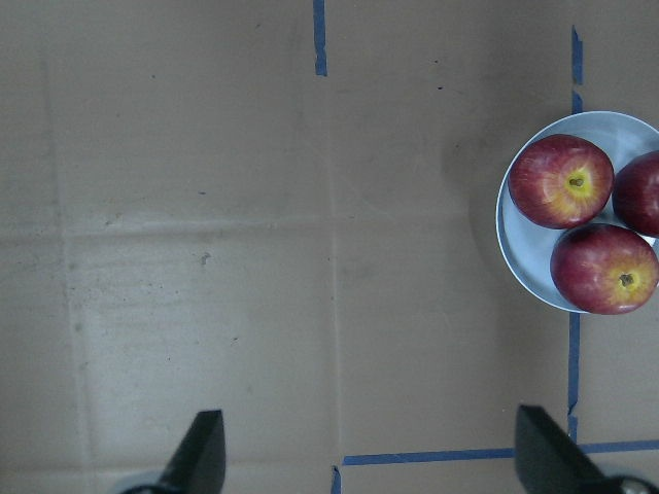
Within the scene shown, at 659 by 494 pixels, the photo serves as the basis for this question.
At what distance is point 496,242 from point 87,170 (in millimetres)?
386

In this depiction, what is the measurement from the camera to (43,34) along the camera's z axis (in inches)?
16.61

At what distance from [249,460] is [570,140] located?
411 mm

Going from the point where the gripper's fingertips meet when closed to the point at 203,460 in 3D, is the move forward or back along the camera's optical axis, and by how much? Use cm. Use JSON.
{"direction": "back", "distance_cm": 3.8}

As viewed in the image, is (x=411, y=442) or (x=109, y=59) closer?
(x=109, y=59)

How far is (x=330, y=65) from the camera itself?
43.1cm

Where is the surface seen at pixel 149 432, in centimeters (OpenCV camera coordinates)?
(-18.0, 18.3, 45.9)

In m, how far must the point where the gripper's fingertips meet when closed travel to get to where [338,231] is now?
0.29

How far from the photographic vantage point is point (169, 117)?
432mm

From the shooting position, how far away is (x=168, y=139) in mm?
434

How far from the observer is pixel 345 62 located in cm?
43.1

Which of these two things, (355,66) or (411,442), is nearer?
(355,66)

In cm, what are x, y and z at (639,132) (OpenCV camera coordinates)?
(27.5, -10.1, 42.9)

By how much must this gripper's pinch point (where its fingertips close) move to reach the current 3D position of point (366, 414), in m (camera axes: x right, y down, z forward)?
(0.019, 0.106, 0.303)

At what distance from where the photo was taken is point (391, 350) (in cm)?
45.7

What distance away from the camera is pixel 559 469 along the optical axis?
0.12 meters

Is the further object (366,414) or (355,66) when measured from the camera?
(366,414)

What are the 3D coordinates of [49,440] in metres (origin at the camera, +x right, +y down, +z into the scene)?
(-0.277, 0.191, 0.458)

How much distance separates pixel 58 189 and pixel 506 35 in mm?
433

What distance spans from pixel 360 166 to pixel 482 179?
0.11m

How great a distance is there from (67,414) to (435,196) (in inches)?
16.07

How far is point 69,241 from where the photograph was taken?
44.0 cm

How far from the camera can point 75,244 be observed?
44.0 centimetres

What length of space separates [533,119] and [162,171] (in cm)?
34.6

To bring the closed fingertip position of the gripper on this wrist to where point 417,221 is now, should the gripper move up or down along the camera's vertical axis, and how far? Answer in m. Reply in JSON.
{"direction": "up", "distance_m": 0.081}
